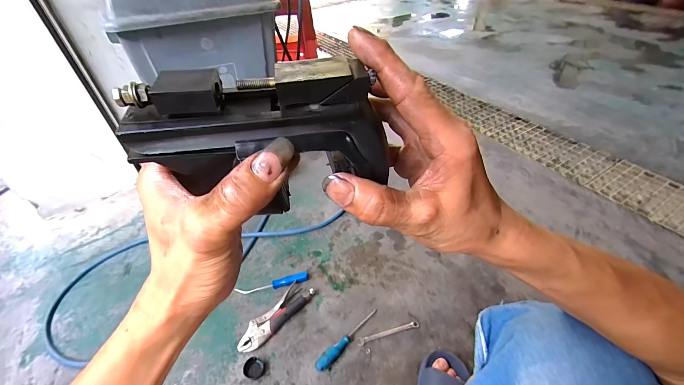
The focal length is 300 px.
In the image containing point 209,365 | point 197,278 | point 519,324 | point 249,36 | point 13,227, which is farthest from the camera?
point 13,227

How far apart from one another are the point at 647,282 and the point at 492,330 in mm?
163

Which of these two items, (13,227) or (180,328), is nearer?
(180,328)

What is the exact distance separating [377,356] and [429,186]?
636 millimetres

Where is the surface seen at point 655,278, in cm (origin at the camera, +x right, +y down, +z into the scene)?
(23.4, 6.4, 22.5)

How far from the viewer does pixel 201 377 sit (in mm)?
677

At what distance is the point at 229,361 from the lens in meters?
0.696

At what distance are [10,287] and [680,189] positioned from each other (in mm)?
2196

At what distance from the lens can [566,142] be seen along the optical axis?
47.40 inches

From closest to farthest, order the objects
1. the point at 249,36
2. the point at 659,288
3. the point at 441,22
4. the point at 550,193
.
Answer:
1. the point at 659,288
2. the point at 249,36
3. the point at 550,193
4. the point at 441,22

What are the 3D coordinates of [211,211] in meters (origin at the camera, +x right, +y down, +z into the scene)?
(-0.068, 0.010, 0.157)

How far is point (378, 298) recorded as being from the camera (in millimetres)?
798

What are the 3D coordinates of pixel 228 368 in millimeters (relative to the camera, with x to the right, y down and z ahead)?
(-259, 401, 685)

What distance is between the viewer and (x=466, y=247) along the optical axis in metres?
0.197

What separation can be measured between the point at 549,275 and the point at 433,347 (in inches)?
22.54

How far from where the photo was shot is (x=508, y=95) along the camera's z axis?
1.574 m

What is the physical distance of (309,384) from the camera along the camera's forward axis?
0.660 metres

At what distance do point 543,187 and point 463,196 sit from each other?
1.086 metres

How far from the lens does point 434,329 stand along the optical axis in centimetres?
73.0

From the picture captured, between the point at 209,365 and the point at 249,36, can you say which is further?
the point at 249,36

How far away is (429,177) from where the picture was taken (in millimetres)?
185

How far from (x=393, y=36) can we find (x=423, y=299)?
2.322 m

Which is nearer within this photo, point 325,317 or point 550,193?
point 325,317
